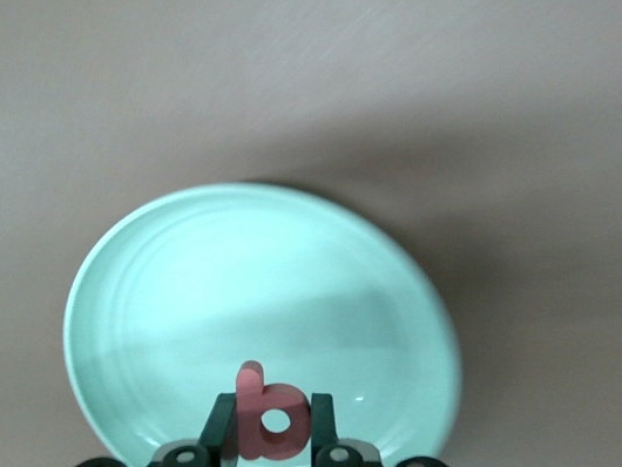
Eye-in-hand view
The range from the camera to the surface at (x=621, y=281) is 8.4 inches.
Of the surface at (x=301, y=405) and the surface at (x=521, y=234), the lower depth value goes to the surface at (x=301, y=405).
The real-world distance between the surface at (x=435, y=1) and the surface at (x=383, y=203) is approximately 3.4 inches.
